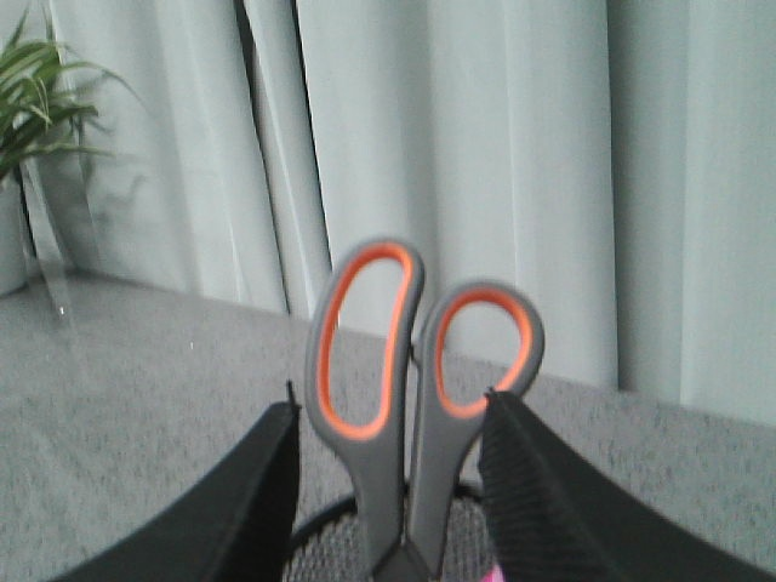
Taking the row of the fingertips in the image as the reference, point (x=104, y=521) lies below it.
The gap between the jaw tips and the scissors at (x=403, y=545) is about 8.6 cm.
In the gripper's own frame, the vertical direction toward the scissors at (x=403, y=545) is down.
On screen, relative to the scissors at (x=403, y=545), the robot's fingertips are higher.
